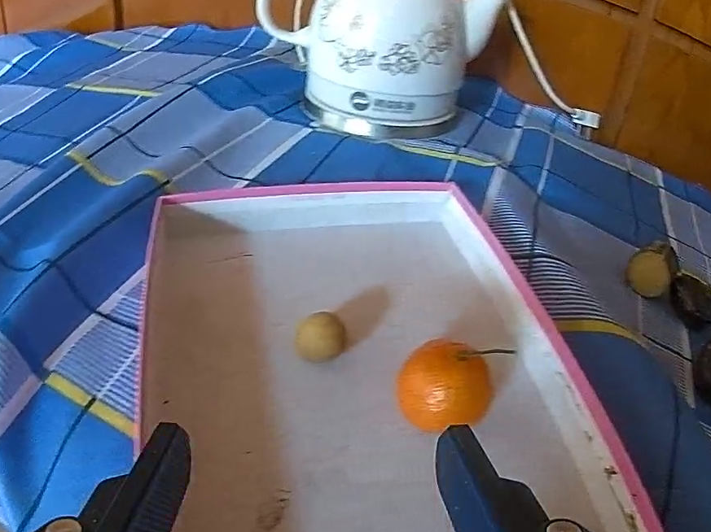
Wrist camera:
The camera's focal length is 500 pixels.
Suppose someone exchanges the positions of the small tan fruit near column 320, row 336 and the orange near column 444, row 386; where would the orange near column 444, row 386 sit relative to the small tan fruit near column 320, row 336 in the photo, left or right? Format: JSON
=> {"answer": "left"}
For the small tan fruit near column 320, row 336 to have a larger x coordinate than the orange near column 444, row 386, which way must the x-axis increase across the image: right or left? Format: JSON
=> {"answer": "left"}
